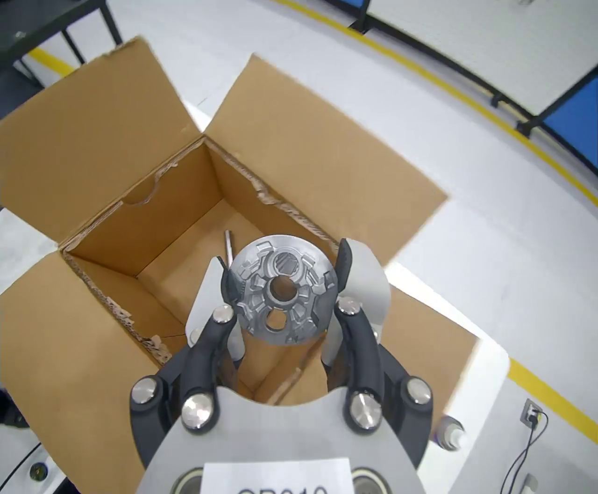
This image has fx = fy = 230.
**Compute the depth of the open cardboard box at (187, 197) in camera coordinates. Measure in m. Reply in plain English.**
The depth is 0.4 meters.

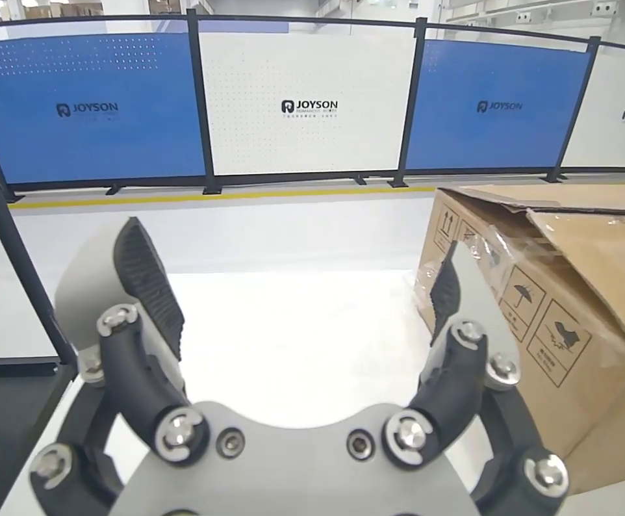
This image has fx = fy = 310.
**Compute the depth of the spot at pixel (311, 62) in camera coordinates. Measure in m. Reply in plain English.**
The depth is 1.9 meters.

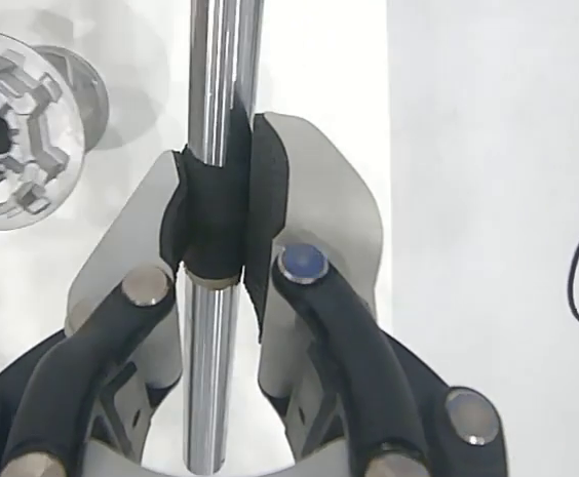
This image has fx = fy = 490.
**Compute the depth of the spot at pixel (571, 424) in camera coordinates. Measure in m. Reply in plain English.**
The depth is 1.0 meters.

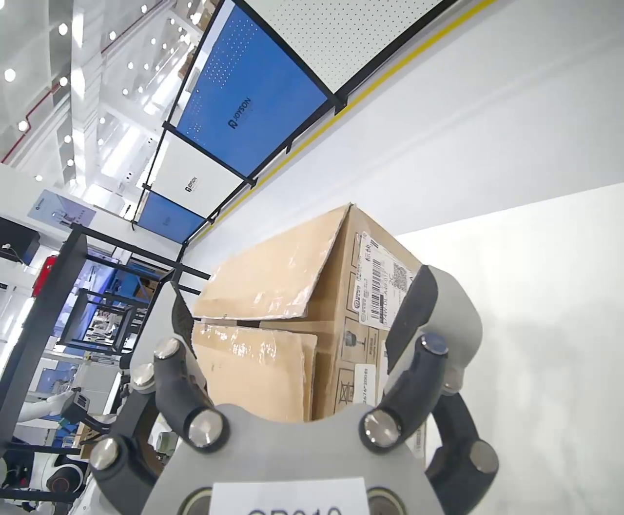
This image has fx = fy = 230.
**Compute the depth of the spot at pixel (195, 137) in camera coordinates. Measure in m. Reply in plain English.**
The depth is 2.6 meters.

